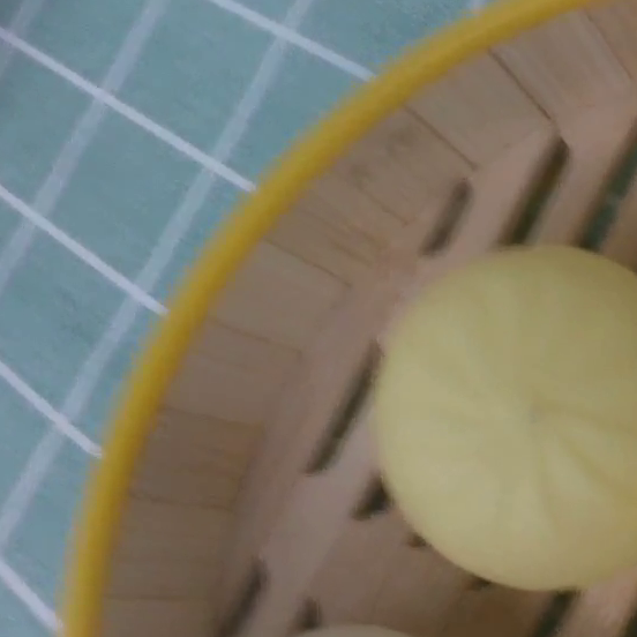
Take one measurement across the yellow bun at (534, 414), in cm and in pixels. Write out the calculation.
Actual size ~ 5.4 cm
Endpoints: (463, 567), (607, 260)
Size in the image = sqrt((607 - 463)**2 + (567 - 260)**2) = 339 px
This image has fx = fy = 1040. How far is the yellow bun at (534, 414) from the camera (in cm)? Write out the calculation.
Depth = focal length * actual size / size in the image = 1040 * 5.4 / 339 = 16.6 cm
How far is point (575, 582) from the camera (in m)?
0.165
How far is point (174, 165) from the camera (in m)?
0.280
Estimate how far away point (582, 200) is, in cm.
19.9
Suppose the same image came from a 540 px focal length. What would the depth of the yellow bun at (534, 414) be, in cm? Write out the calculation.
Depth = focal length * actual size / size in the image = 540 * 5.4 / 339 = 8.6 cm
